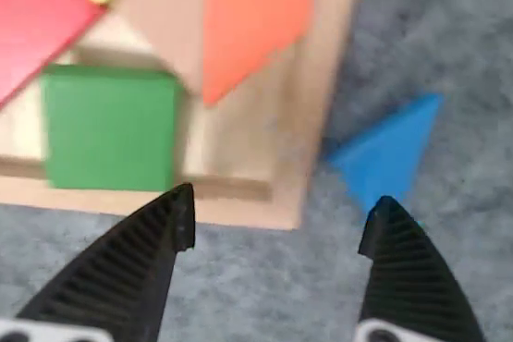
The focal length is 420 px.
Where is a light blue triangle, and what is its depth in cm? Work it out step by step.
Position in the image: (389, 154)
Endpoints: (380, 122), (414, 174)
Span in the image = sqrt((414 - 380)**2 + (174 - 122)**2) = 62 px
Real span ~ 2.0 cm
Depth = focal length * real span / span in the image = 420 * 2.0 / 62 = 13.5 cm
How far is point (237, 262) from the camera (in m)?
0.151
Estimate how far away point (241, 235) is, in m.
0.147
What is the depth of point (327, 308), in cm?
15.8
